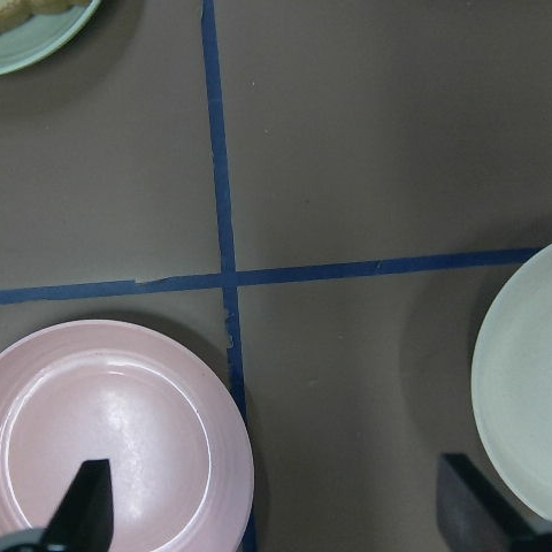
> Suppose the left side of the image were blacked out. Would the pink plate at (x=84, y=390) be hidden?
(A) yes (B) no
A
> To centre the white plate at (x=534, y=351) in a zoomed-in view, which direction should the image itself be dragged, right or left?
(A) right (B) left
B
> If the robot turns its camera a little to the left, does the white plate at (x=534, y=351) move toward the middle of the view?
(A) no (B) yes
A
